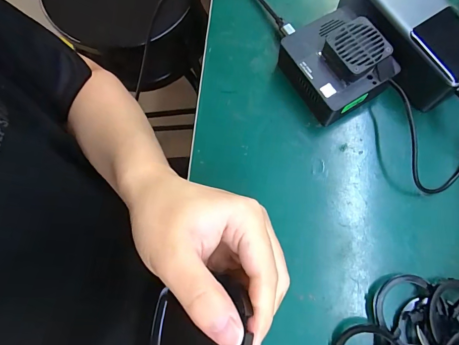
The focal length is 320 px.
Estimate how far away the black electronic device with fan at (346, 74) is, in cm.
27.2
